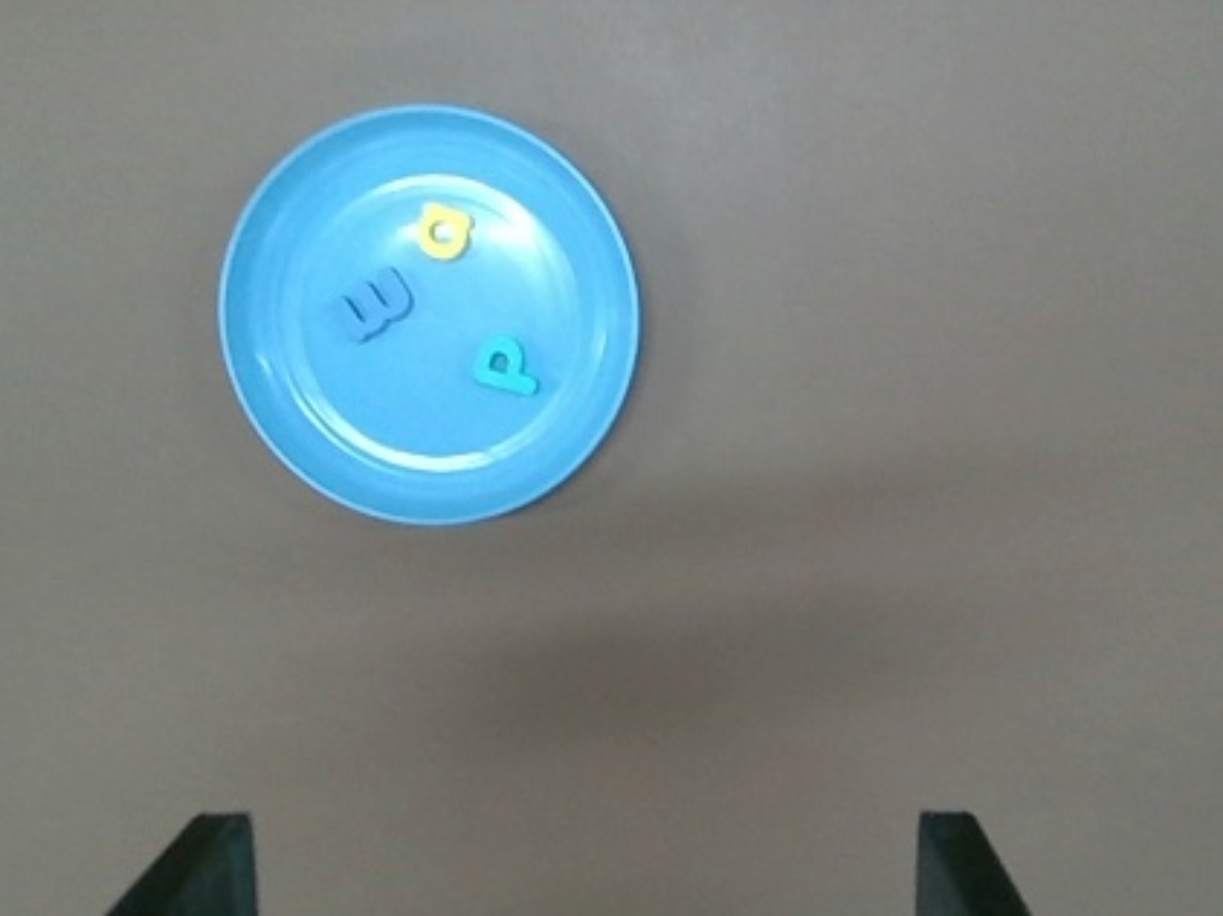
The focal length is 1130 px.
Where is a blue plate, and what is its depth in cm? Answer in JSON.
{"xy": [430, 297], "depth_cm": 54.8}
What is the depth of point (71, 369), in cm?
55.5
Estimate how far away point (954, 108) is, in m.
0.544
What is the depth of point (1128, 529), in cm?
57.1
